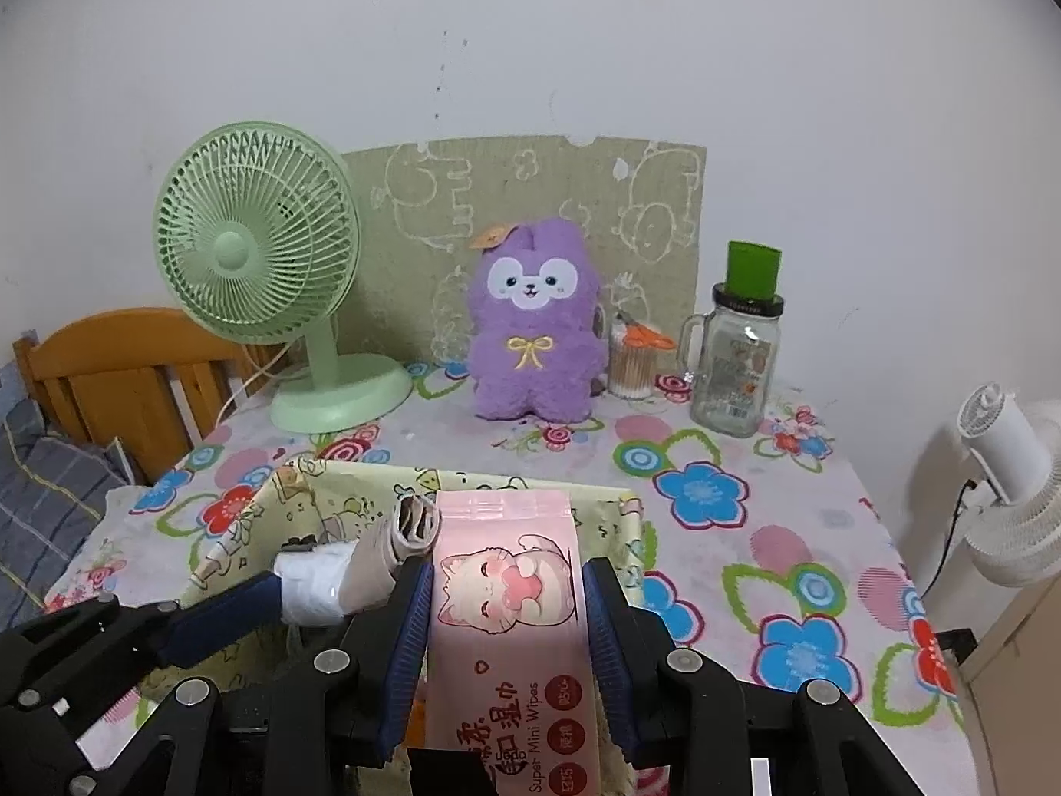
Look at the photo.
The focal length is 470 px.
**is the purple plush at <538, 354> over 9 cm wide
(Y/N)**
Y

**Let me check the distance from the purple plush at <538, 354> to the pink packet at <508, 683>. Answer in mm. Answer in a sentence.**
The actual distance between the purple plush at <538, 354> and the pink packet at <508, 683> is close to 375 mm.

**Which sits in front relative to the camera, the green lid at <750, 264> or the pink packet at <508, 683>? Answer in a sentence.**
The nearer to the camera, of the green lid at <750, 264> and the pink packet at <508, 683>, is the pink packet.

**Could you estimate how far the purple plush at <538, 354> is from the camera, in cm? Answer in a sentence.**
The camera is separated from the purple plush at <538, 354> by 44.5 cm.

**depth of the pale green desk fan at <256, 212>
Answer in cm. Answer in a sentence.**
The estimated depth of the pale green desk fan at <256, 212> from the camera is 31.6 cm.

